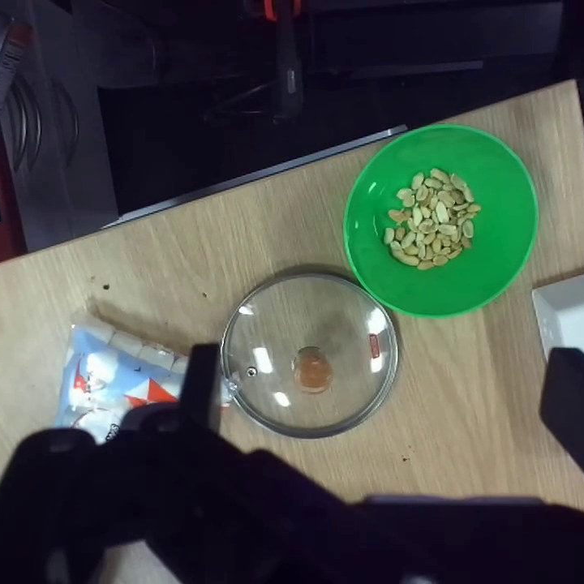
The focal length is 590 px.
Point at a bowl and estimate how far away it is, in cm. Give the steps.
Position in the image: (447, 290)
Edge pixels: (344, 221), (537, 221)
Apparent size = 537 - 344 = 193 px
Real size: about 15.4 cm
Depth = focal length * real size / apparent size = 590 * 15.4 / 193 = 47.1 cm
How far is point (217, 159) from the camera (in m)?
1.29
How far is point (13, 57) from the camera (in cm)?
68.7
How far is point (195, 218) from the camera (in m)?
0.55
